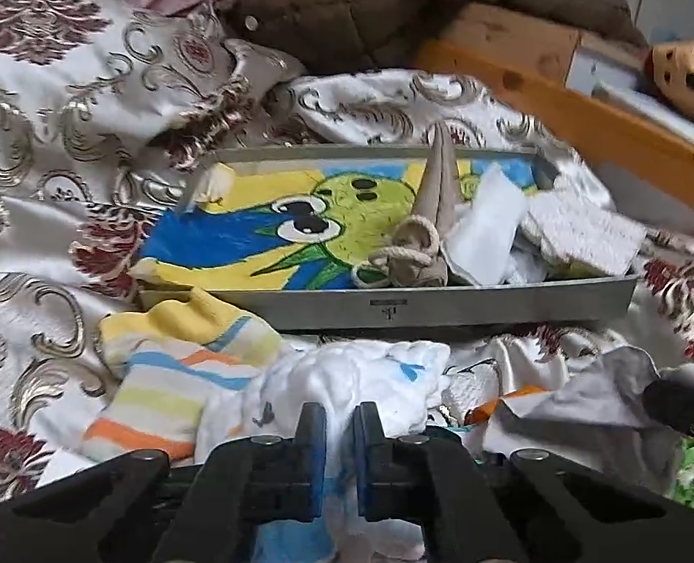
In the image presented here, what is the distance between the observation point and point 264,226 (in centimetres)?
48.9

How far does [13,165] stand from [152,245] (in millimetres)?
198

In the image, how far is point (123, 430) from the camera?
25.2 centimetres

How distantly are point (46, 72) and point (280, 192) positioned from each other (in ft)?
0.91

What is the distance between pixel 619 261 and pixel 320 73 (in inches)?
21.79

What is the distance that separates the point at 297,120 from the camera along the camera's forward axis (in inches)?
27.04

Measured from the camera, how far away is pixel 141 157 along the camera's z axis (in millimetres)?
528

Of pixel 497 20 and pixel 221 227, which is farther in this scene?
pixel 497 20

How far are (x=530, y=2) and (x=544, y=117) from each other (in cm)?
23.1

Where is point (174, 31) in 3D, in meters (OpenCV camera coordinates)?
(-0.211, -0.306, 0.599)

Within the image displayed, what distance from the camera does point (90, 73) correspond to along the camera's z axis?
494 millimetres

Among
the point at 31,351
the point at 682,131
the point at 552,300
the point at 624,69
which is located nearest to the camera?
the point at 31,351

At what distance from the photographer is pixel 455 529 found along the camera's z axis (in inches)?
2.73

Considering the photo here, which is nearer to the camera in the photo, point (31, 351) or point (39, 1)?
point (31, 351)

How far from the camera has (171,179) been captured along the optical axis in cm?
54.5

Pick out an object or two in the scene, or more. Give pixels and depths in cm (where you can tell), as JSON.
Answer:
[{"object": "beige knitted bootie", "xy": [407, 252], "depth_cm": 35.1}, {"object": "grey tray", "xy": [517, 296], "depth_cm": 35.5}, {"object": "cartoon-print towel", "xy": [259, 227], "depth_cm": 48.5}, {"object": "wooden bed rail", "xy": [662, 162], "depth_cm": 47.3}, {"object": "striped sock", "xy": [168, 378], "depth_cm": 27.9}, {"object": "grey-white rag", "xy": [589, 403]}]

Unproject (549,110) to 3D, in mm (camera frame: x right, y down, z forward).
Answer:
(234, -198, 582)

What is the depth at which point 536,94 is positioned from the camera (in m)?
0.59
